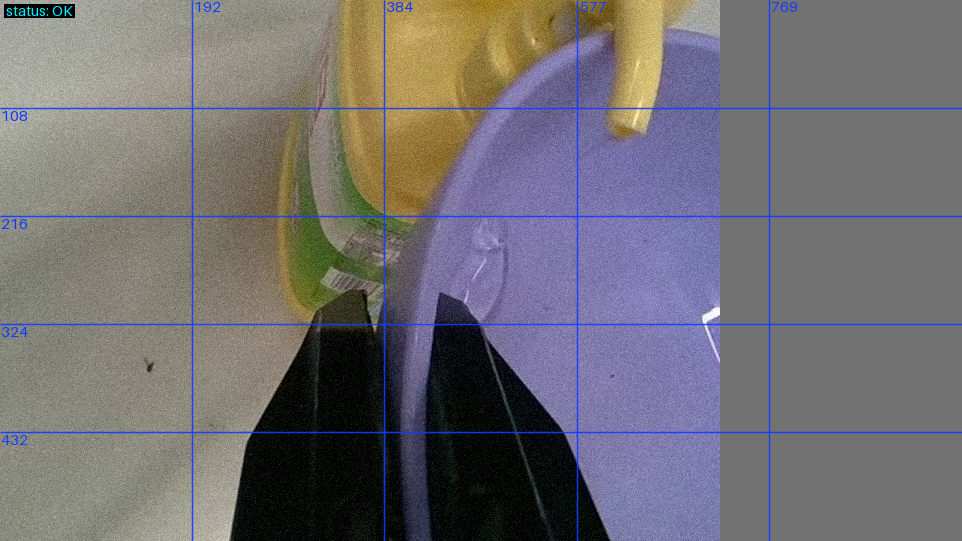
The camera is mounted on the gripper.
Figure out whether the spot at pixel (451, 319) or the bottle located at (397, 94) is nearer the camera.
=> The spot at pixel (451, 319) is nearer the lens.
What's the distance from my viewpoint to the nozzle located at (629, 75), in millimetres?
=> 89 mm from the camera.
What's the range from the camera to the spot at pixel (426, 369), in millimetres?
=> Looks like 72 mm.
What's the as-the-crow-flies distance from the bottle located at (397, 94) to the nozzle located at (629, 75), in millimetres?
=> About 66 mm.
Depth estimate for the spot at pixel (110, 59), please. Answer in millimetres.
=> It's 286 mm away.
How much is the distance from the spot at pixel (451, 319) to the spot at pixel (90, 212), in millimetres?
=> Best guess: 223 mm.
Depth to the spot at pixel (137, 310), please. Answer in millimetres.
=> 245 mm or so.
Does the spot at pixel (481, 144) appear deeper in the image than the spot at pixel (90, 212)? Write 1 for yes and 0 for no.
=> 0
